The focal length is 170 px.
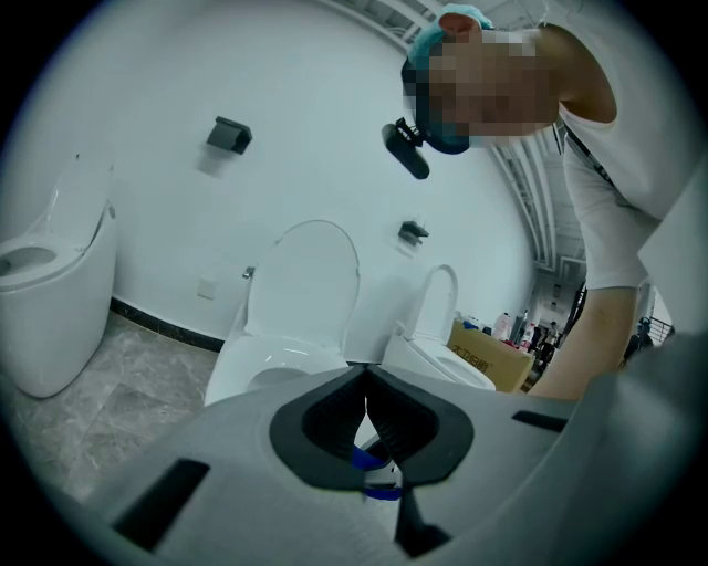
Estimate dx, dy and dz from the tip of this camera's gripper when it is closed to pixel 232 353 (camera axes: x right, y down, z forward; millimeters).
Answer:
(-293, 106, 200)

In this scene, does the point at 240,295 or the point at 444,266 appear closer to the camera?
the point at 240,295

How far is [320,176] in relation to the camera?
0.74m

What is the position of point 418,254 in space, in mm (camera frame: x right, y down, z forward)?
(418, -197, 1126)

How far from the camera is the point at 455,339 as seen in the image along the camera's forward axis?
126.4 cm

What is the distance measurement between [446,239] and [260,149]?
4.379ft

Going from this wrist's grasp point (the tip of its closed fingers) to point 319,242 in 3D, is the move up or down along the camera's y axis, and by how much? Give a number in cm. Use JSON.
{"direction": "up", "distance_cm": 18.8}

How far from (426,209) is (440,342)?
3.036ft

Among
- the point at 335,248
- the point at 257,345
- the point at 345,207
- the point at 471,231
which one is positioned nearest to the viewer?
the point at 257,345

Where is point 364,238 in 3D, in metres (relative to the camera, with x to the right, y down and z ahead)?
(0.031, -0.253, 0.925)

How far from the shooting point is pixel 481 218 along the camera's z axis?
1.36 m

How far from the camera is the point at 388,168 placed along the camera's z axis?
87.6 centimetres

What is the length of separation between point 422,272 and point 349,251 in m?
0.77

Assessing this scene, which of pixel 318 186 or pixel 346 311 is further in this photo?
pixel 318 186

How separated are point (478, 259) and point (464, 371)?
3.865ft

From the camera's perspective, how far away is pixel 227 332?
0.72 metres

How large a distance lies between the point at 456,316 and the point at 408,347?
0.88 m

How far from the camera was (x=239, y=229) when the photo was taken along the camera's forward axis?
0.65m

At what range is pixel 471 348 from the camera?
3.721ft

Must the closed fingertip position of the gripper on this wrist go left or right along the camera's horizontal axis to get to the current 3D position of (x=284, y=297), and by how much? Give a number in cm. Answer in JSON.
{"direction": "left", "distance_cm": 24.2}

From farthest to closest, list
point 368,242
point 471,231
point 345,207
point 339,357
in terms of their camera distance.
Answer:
point 471,231
point 368,242
point 345,207
point 339,357

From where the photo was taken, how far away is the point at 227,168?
1.821 feet

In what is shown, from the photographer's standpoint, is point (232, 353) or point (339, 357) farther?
point (339, 357)

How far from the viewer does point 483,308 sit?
5.881 feet

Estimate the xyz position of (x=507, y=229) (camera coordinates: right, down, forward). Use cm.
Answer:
(190.5, -69.1, 168.3)

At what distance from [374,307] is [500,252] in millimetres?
1840

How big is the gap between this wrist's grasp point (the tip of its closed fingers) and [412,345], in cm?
88.1
